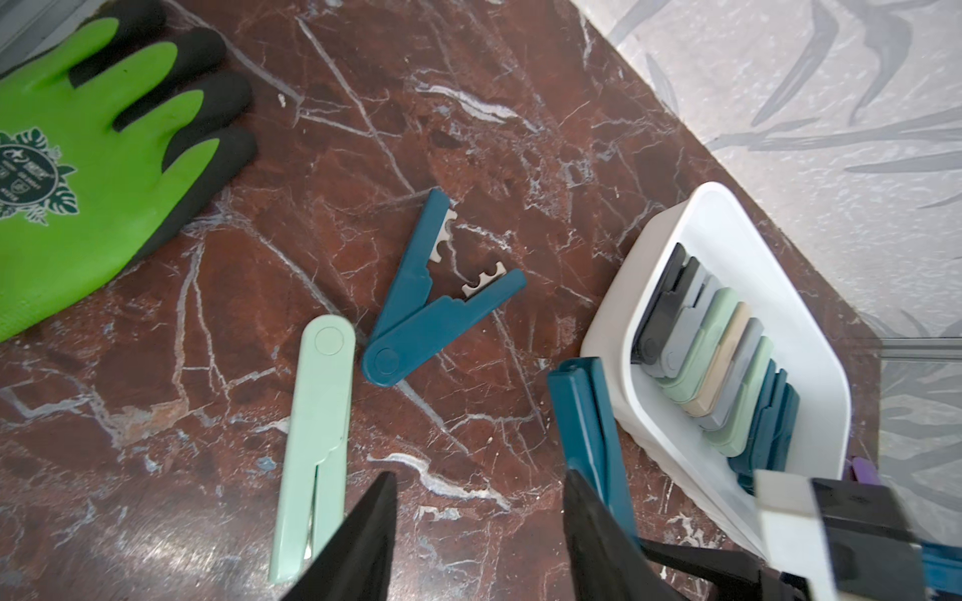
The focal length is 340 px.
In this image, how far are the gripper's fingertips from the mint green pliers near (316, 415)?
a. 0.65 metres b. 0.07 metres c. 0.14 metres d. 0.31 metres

c

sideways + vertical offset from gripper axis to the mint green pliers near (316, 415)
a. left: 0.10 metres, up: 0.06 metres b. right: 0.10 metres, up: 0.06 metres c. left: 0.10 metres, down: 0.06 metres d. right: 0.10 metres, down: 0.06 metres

c

